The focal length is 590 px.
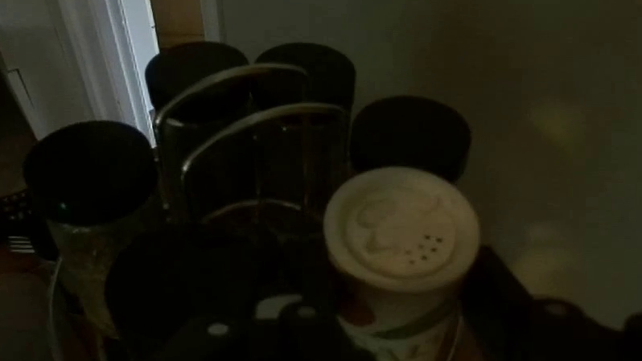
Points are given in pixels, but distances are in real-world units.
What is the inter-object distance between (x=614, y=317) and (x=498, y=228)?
0.296ft

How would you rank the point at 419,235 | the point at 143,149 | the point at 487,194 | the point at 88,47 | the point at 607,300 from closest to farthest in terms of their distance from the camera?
the point at 419,235 < the point at 143,149 < the point at 607,300 < the point at 487,194 < the point at 88,47

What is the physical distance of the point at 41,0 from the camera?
59.57 inches

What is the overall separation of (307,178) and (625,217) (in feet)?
0.59

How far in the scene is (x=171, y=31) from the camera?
1.93 metres

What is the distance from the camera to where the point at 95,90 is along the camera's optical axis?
61.63 inches

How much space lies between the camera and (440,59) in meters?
0.40

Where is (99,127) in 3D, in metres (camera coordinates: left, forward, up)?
(0.085, 0.225, 0.020)

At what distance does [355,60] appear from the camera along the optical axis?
1.578ft

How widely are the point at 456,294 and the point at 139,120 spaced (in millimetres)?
1586

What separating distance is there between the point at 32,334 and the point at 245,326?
1.125ft

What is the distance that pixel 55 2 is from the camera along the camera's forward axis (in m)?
1.40

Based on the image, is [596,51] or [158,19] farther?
[158,19]

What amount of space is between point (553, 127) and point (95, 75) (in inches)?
55.35

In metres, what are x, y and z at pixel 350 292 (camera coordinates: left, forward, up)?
(-0.008, 0.154, -0.029)

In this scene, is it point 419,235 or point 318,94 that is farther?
point 318,94

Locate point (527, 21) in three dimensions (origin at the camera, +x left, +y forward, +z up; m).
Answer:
(-0.112, 0.333, 0.087)

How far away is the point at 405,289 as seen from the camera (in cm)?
14.7

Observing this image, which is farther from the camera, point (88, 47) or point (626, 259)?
point (88, 47)

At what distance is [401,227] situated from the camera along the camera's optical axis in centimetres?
15.9

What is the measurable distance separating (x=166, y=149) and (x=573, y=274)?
263 mm

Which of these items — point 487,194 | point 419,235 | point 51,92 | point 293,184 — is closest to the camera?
point 419,235

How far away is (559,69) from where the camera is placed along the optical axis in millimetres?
327
